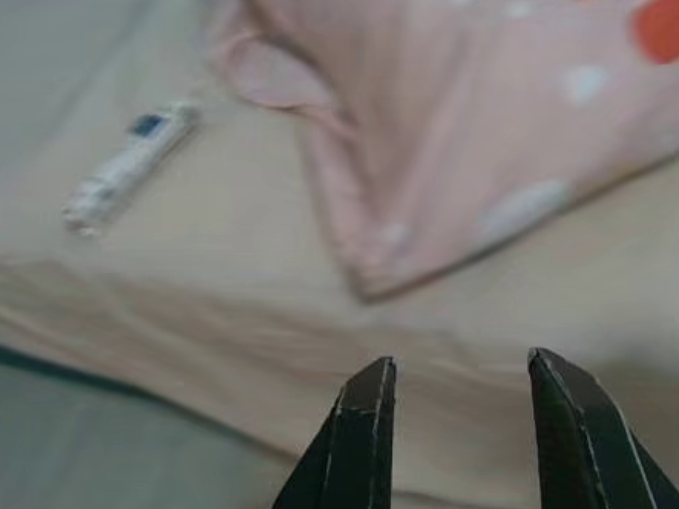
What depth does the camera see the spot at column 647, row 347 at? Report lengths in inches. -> Its depth is about 14.7 inches.
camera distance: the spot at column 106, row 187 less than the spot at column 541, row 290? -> no
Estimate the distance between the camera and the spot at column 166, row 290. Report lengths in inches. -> Depth: 17.5 inches.
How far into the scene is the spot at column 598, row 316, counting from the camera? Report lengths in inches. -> I'd estimate 15.3 inches.
